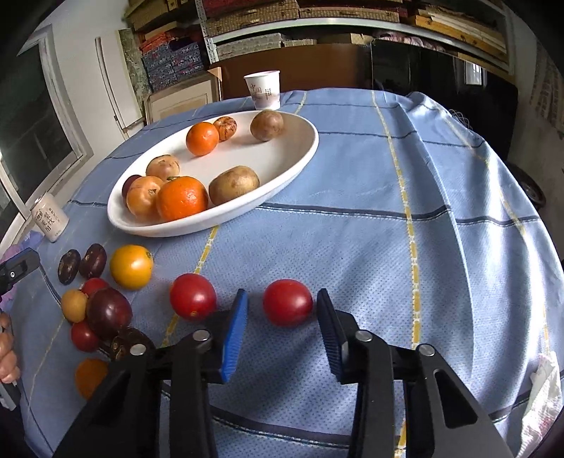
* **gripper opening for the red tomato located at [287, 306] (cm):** 2.8
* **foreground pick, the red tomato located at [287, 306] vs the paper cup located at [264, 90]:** red tomato
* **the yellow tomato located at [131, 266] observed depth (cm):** 13.3
